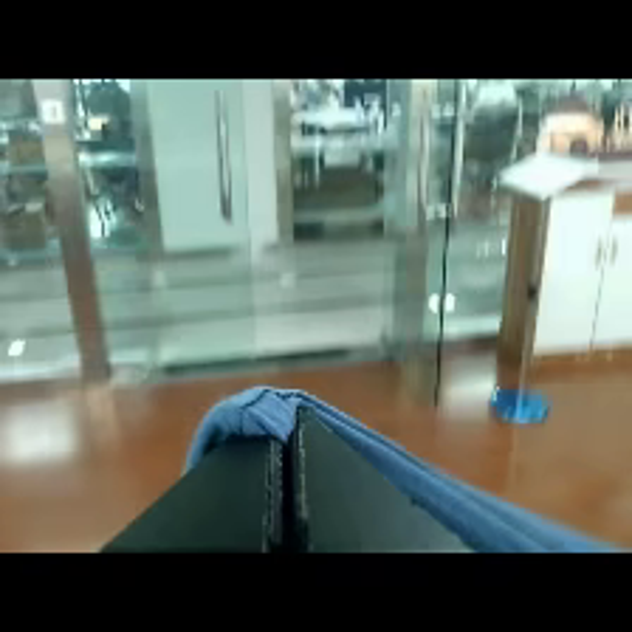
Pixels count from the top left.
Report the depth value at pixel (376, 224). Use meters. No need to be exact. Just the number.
1.36
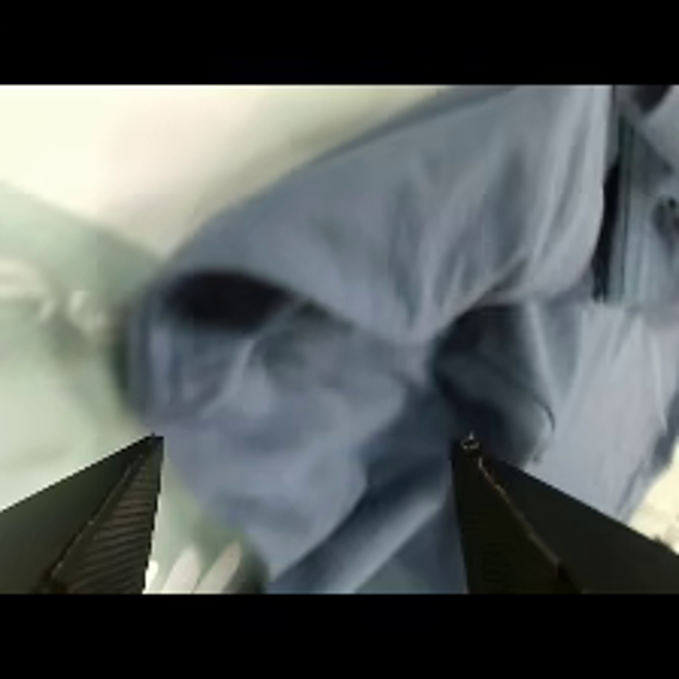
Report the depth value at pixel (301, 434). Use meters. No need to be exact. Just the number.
0.24
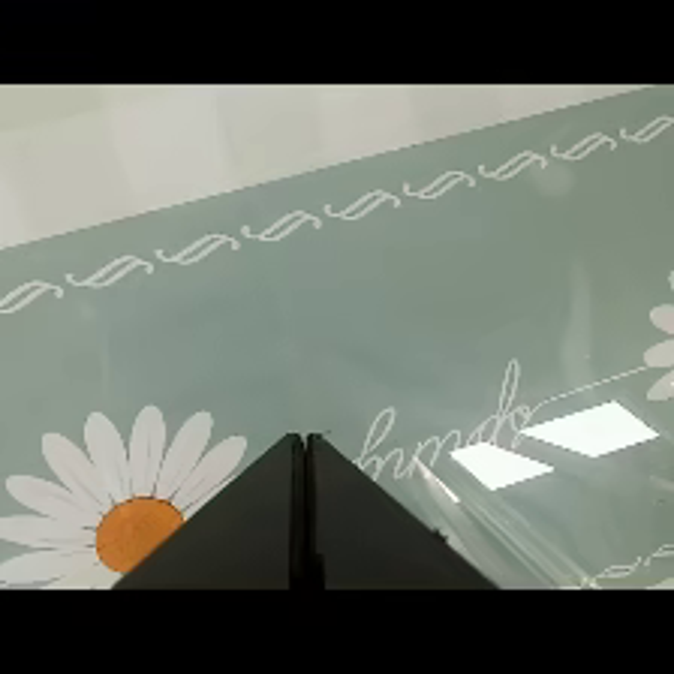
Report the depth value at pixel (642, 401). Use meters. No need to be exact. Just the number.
0.37
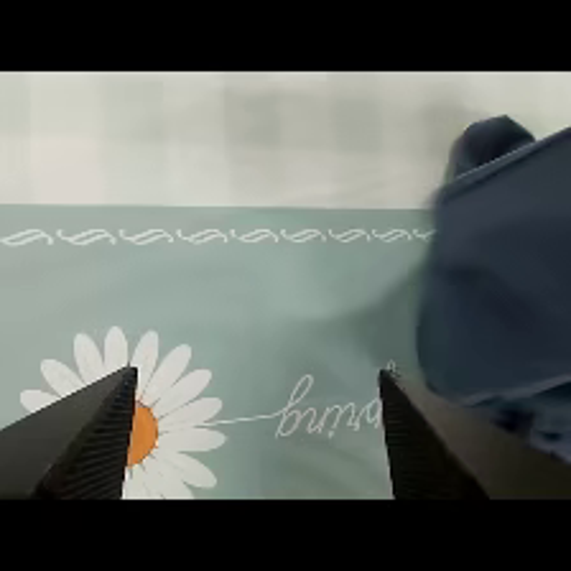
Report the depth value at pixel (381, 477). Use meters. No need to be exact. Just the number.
0.41
